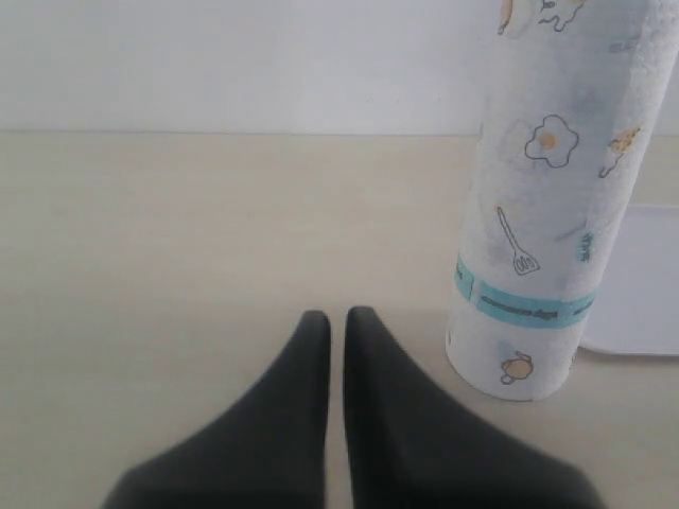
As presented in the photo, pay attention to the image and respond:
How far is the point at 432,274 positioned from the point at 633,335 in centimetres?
14.9

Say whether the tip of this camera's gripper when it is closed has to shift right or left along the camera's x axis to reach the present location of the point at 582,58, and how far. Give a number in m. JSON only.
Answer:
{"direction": "right", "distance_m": 0.102}

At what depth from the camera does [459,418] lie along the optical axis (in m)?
0.072

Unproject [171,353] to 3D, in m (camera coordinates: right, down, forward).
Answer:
(-0.112, 0.083, 0.354)

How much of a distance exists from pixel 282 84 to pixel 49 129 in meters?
0.308

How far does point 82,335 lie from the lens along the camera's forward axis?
367 millimetres

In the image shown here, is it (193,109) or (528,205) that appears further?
(193,109)

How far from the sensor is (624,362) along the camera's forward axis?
355 millimetres

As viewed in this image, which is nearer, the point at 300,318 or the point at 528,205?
the point at 528,205

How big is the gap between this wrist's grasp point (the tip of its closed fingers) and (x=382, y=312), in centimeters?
27.7

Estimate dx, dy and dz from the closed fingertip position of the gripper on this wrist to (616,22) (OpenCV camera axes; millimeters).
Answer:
(111, -116, 93)

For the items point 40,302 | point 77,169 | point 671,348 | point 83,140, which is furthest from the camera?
point 83,140

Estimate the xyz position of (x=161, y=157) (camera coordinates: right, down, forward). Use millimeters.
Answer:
(-206, -86, 615)

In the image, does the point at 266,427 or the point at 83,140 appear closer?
the point at 266,427

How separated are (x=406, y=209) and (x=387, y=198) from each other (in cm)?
2.8

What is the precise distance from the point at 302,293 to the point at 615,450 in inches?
8.99

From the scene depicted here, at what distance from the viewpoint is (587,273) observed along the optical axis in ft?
0.918

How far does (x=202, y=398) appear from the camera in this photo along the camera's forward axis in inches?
12.74

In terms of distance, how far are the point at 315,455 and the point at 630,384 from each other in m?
0.343

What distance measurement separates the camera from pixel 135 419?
0.310 meters

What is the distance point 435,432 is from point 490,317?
0.817 feet

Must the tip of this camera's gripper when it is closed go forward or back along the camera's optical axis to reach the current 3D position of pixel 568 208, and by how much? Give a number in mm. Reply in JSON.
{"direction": "forward", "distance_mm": 137}

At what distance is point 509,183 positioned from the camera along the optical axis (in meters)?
0.264

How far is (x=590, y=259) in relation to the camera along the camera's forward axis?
0.275 metres

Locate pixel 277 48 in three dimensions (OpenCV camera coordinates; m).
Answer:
(-0.071, -0.217, 0.622)

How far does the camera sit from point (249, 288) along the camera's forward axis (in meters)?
0.413

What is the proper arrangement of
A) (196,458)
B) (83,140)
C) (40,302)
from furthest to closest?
(83,140)
(40,302)
(196,458)
